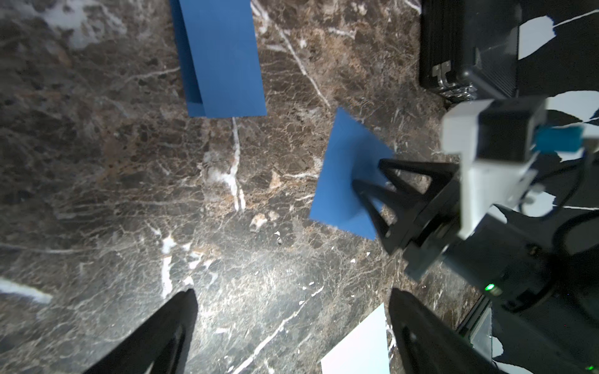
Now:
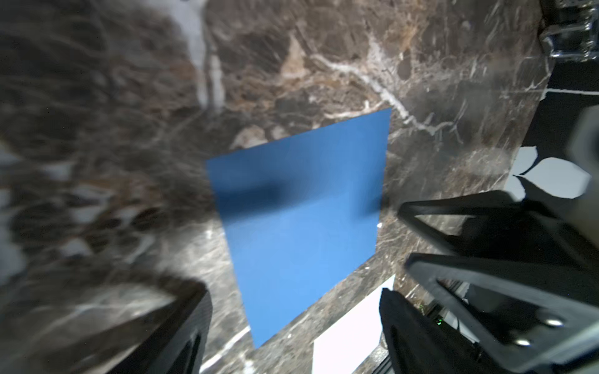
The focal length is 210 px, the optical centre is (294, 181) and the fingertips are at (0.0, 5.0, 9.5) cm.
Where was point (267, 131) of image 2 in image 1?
[266, 214]
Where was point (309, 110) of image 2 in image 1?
[286, 199]
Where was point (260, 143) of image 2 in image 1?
[263, 220]
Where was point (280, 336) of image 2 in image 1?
[291, 350]
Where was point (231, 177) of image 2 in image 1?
[251, 240]
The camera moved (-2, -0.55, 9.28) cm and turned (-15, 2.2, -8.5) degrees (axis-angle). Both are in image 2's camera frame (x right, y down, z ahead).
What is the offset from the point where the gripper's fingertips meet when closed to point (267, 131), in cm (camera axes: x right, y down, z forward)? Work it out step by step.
In image 1: (266, 214)
Lens distortion: small, but non-square pixels can throw off triangulation
Estimated depth ≈ 9.0 cm
Right of the camera ≈ -1.1 cm
Down from the camera ≈ -2.0 cm
Offset = (right, down, depth) - fingertips = (-1.1, -2.0, 9.0) - (0.0, 5.0, 9.5) = (-1.1, -7.0, -0.5) cm
Between the fingers? no
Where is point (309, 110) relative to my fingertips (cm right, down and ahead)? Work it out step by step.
In image 1: (286, 199)
Lens distortion: small, but non-square pixels can throw off triangulation
Estimated depth ≈ 9.9 cm
Right of the camera ≈ 0.7 cm
Down from the camera ≈ -3.1 cm
Offset = (right, down, depth) - fingertips = (0.7, -3.1, 9.9) - (0.0, 5.0, 9.5) = (0.7, -8.1, 0.4) cm
Between the fingers? no
